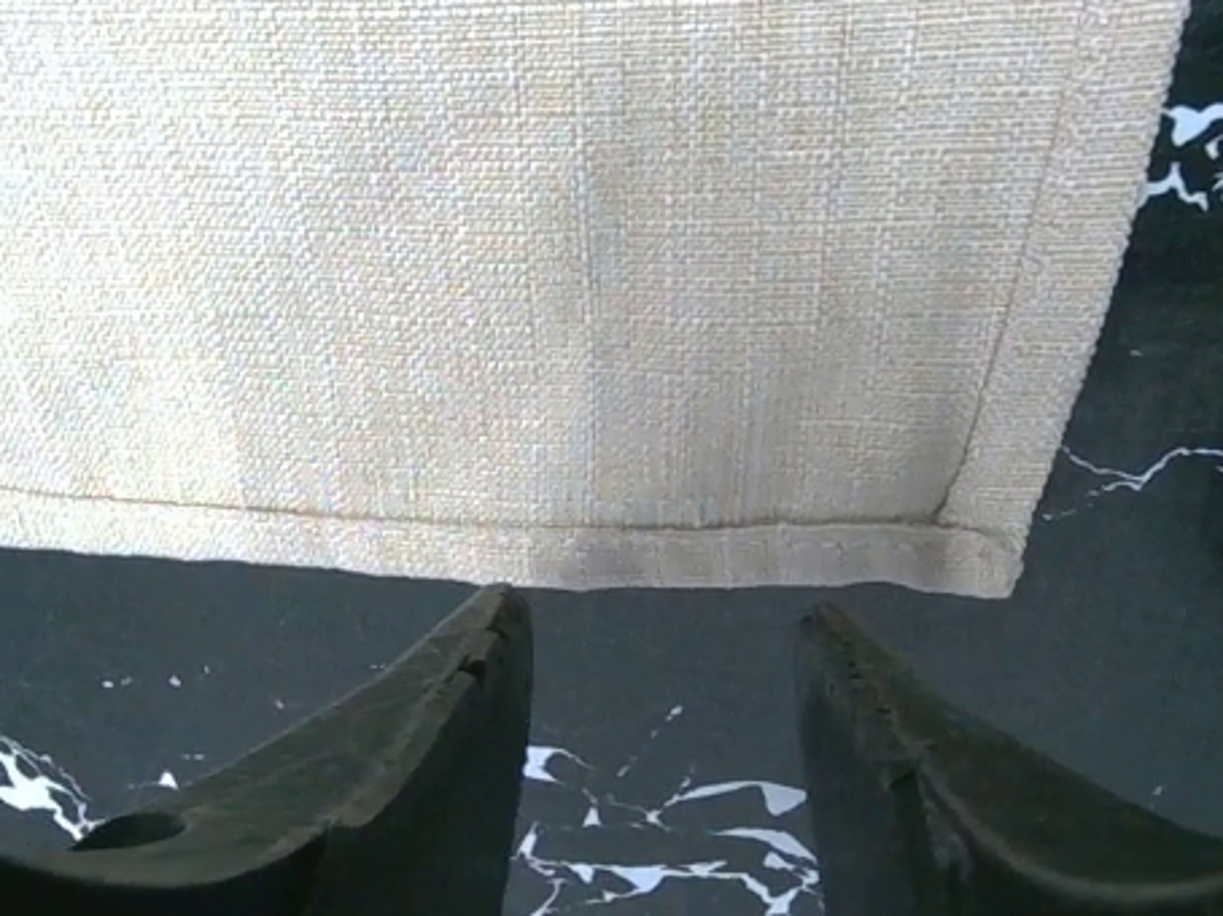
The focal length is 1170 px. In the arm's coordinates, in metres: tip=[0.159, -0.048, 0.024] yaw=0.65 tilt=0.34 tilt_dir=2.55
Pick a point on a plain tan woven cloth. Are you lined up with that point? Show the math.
Plain tan woven cloth: at (464, 195)
Spot straight below the gripper: (669, 550)
Error right in the picture ≈ -0.024 m
Error up in the picture ≈ 0.050 m
Picture right, in the arm's axes = (cos(yaw), sin(yaw)) = (cos(0.65), sin(0.65)) = (0.796, 0.605)
Picture up, in the arm's axes = (-sin(yaw), cos(yaw)) = (-0.605, 0.796)
Move = error right * picture right + error up * picture up = -0.024 * (0.796, 0.605) + 0.050 * (-0.605, 0.796) = (-0.049, 0.025) m
Goal = tip + move = (0.159, -0.048) + (-0.049, 0.025) = (0.110, -0.023) m
Distance to move = sqrt((-0.049)^2 + 0.025^2) = 0.055 m
Lined up (within 0.02 m)? 0.055 >= 0.02, so no
